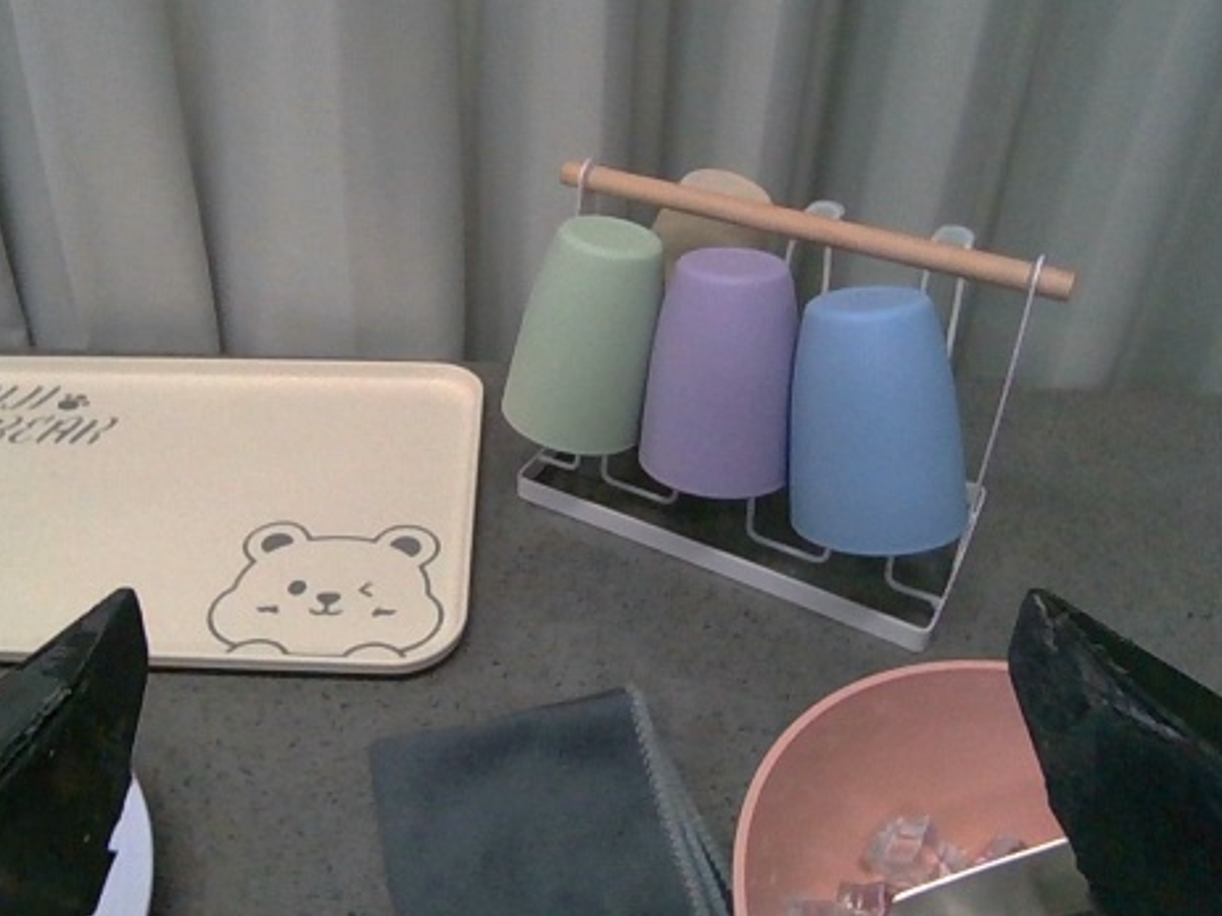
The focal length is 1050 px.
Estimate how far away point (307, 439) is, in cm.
66.3
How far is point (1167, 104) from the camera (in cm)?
61.7
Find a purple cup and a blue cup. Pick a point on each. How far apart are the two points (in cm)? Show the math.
Purple cup: pixel (719, 381), depth ~ 48.6 cm
Blue cup: pixel (877, 484), depth ~ 45.5 cm
Gap across the image ~ 7.6 cm
Depth gap = 48.6 - 45.5 = 3.1 cm
Distance = sqrt(gap across the image**2 + depth gap**2) = sqrt(7.6**2 + 3.1**2) = 8.2 cm
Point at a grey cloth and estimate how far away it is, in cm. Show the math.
Pixel: (555, 867)
Edge pixels: (390, 898), (703, 831)
Span in the image = sqrt((703 - 390)**2 + (898 - 831)**2) = 320 px
Real span ~ 12.1 cm
Distance from the camera = focal length * real span / span in the image = 1050 * 12.1 / 320 = 39.7 cm
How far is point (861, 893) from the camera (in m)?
0.353
